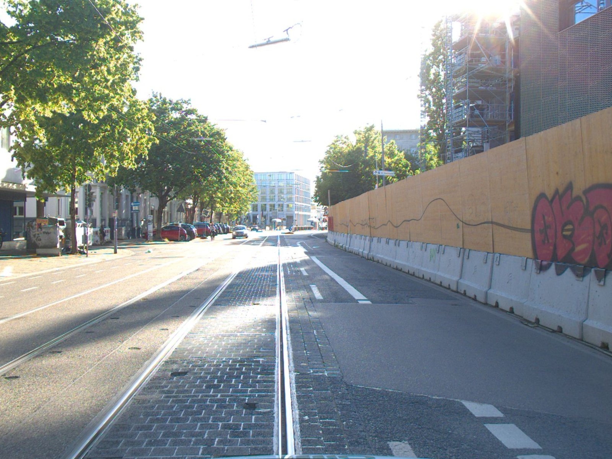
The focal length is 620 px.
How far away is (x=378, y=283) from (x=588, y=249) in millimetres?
7979

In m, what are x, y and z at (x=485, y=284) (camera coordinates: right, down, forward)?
(3.78, 1.09, 13.13)

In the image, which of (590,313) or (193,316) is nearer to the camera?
(590,313)

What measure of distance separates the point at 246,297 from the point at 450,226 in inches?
237

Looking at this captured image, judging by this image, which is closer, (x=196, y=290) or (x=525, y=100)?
(x=196, y=290)

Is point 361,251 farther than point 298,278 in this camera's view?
Yes

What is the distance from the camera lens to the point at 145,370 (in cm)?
662

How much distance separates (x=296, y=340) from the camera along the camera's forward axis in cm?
815

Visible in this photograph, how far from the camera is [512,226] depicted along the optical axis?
38.8ft

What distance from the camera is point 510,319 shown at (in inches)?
417

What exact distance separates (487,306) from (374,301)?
89.1 inches

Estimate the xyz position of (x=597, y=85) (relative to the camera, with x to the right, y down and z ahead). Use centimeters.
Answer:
(1641, -775, 3504)

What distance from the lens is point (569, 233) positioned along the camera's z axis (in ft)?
30.9

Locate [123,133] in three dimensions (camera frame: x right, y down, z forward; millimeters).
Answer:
(-8975, -4496, 30170)

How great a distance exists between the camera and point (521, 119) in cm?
4262

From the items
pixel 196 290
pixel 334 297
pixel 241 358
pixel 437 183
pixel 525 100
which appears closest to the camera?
pixel 241 358

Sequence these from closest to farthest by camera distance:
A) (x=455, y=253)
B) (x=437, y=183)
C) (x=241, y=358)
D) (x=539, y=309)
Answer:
(x=241, y=358) < (x=539, y=309) < (x=455, y=253) < (x=437, y=183)

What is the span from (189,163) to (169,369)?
4458cm

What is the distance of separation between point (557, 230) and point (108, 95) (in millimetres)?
14032

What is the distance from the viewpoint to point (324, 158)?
7908 cm

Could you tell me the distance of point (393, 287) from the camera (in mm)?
15411

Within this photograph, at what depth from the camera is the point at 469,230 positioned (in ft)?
47.4

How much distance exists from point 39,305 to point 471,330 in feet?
26.7
